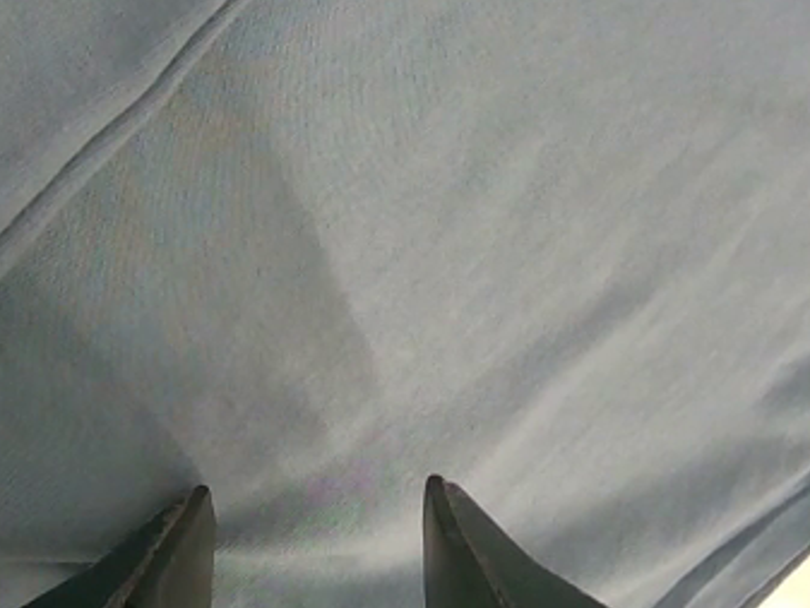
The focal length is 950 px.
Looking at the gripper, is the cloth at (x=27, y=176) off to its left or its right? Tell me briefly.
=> For alignment with the cloth at (x=27, y=176), the direction of travel is left.
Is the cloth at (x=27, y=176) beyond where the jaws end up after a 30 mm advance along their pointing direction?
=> no
